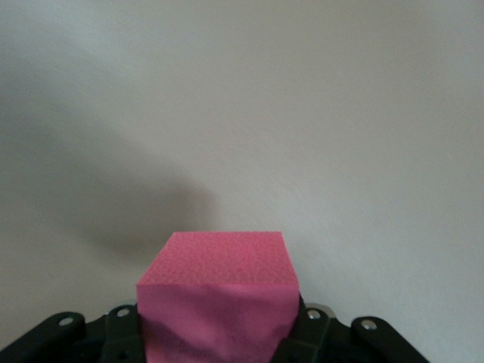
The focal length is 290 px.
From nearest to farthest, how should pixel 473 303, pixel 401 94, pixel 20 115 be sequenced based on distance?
pixel 20 115 → pixel 401 94 → pixel 473 303

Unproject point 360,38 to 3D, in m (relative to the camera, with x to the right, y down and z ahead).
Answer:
(0.099, -0.124, 0.246)

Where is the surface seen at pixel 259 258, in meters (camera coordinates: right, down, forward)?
(0.007, 0.034, 0.136)

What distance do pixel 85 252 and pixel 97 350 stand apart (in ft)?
0.442

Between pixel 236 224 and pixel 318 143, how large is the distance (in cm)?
9.7

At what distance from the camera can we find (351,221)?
0.857ft

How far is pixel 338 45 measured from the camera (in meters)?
0.243

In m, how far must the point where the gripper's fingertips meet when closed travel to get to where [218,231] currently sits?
0.078

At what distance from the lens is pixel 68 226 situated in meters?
0.216

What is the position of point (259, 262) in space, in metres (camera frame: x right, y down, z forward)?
(0.007, 0.035, 0.131)

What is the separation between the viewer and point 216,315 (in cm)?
11.1

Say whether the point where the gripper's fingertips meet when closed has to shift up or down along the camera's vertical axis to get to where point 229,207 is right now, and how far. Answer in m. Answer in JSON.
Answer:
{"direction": "up", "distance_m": 0.044}

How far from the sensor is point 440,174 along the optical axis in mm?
275

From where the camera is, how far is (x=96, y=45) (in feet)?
0.682

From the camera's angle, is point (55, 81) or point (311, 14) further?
point (311, 14)

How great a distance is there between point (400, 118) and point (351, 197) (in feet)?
0.276

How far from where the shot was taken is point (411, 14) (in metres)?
0.253

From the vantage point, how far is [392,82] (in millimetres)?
256

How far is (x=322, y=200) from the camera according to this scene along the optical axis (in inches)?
9.99

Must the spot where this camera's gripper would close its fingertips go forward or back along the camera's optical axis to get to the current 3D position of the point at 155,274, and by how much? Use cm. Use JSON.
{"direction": "back", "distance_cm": 4.5}

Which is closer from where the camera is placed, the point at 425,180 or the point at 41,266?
the point at 41,266

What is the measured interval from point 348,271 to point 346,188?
77mm

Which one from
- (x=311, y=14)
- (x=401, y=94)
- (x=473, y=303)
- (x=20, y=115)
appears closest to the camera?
(x=20, y=115)

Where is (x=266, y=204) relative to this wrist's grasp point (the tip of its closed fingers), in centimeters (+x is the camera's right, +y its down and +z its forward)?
(2.9, -4.6, 8.0)

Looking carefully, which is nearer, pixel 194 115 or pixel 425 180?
pixel 194 115

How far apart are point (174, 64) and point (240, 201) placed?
0.117 metres

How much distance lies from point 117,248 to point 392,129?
9.94 inches
